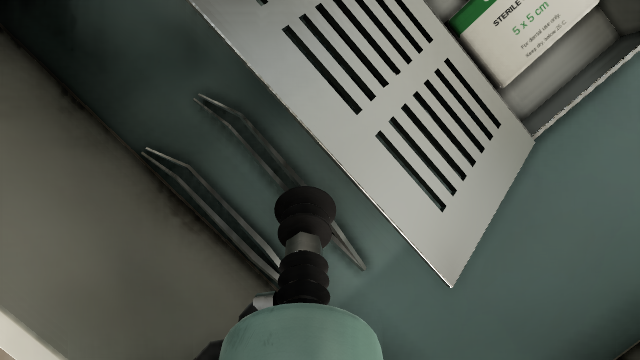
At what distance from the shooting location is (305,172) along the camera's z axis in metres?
0.19

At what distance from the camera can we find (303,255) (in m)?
0.10

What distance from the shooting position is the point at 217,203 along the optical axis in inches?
7.71

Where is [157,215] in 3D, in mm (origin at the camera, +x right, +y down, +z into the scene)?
(-87, 19, 164)

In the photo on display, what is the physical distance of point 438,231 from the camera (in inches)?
5.03

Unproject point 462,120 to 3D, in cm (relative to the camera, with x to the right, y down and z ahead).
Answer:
(6.8, -2.8, 14.6)

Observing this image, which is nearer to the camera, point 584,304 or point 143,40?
point 143,40

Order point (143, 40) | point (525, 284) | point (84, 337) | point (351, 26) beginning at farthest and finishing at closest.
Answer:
point (525, 284) → point (143, 40) → point (351, 26) → point (84, 337)

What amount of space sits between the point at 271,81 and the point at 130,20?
126 mm

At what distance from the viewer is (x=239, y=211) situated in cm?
19.7

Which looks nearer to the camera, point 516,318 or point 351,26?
point 351,26

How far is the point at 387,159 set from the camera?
0.12 meters

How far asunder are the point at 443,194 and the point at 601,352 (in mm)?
204

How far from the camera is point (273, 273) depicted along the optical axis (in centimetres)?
20.0

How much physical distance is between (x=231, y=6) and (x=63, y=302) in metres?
0.11

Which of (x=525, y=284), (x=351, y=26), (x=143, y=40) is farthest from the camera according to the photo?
(x=525, y=284)

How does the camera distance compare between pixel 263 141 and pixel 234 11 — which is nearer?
pixel 234 11

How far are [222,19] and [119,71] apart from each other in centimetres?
11.1

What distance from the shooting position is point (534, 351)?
0.708 feet

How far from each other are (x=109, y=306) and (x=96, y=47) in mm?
154

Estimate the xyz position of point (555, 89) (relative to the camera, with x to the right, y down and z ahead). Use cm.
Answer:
(14.2, -5.5, 18.5)

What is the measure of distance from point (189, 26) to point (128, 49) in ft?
0.13

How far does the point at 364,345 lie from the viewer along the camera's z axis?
66 mm
